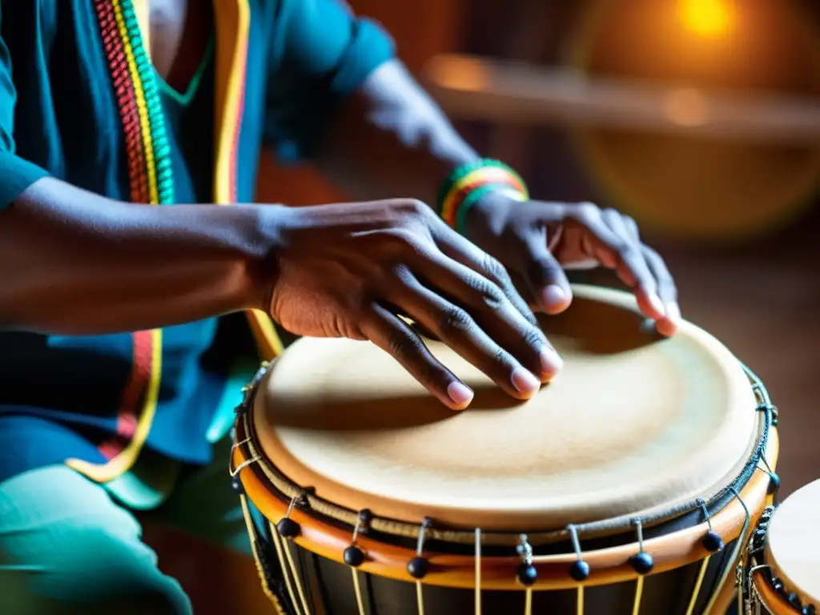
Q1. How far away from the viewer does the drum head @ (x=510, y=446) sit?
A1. 912 millimetres

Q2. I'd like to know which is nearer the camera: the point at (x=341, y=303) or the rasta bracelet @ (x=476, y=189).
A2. the point at (x=341, y=303)

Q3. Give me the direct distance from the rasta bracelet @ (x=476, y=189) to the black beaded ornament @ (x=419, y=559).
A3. 445 millimetres

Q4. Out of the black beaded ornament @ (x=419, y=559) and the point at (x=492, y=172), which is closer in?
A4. the black beaded ornament @ (x=419, y=559)

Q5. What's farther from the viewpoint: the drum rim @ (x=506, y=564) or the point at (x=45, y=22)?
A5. the point at (x=45, y=22)

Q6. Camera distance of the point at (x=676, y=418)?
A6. 939 millimetres

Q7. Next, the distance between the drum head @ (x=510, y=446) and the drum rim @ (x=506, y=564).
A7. 95 millimetres

